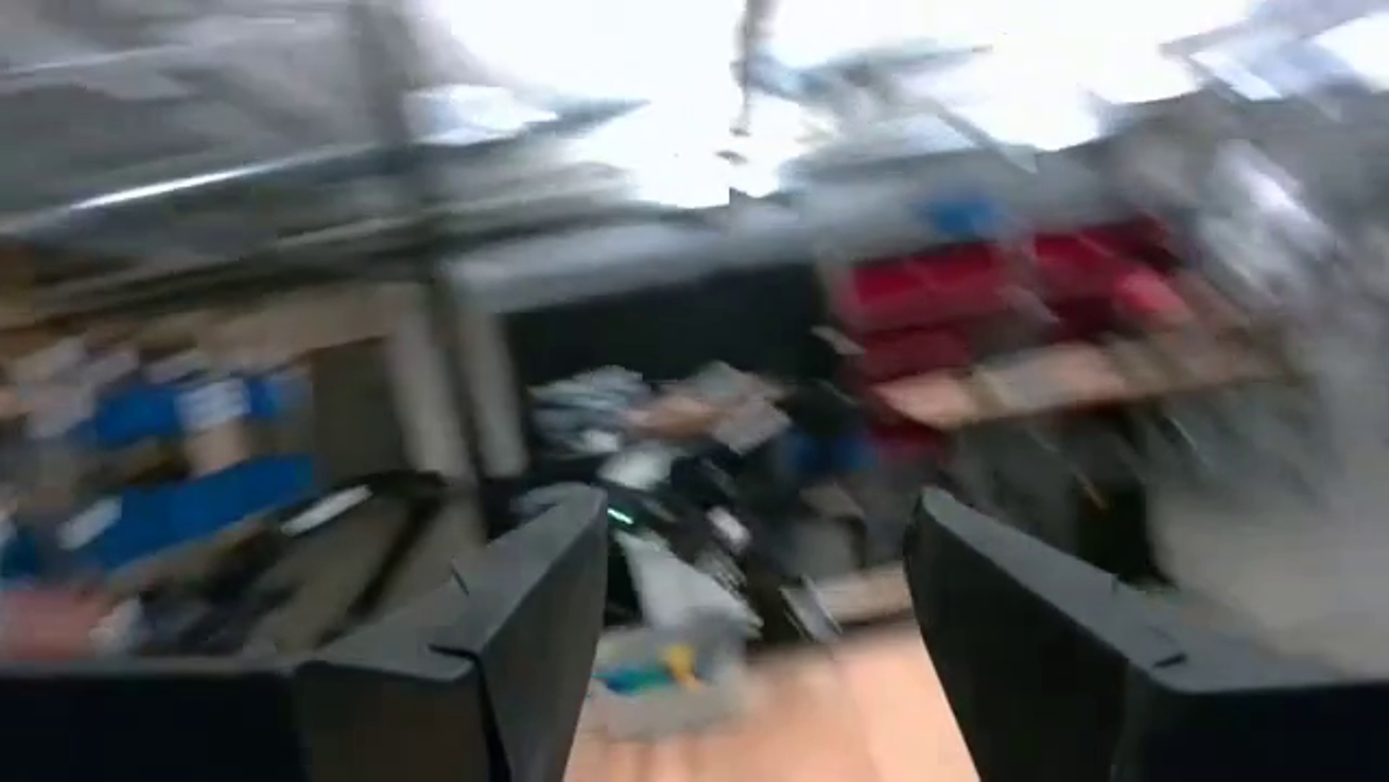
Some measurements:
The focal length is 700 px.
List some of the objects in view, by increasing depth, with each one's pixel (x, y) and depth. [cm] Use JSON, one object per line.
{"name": "wooden table", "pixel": [873, 707], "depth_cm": 83.6}
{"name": "blue storage bin", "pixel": [20, 555], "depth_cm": 280.4}
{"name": "blue storage bin", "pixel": [137, 531], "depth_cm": 321.4}
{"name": "blue storage bin", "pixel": [129, 415], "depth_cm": 325.0}
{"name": "blue storage bin", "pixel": [146, 511], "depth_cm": 327.6}
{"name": "blue storage bin", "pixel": [198, 507], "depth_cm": 350.4}
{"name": "blue storage bin", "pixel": [237, 487], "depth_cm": 371.1}
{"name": "blue storage bin", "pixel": [270, 483], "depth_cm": 389.6}
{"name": "blue storage bin", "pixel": [259, 400], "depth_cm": 397.6}
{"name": "blue storage bin", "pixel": [268, 396], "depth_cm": 403.7}
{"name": "red storage bin", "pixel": [1068, 268], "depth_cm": 440.8}
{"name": "red storage bin", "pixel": [938, 285], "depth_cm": 458.1}
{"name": "blue storage bin", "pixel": [962, 218], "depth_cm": 458.2}
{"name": "red storage bin", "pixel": [899, 355], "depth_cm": 460.5}

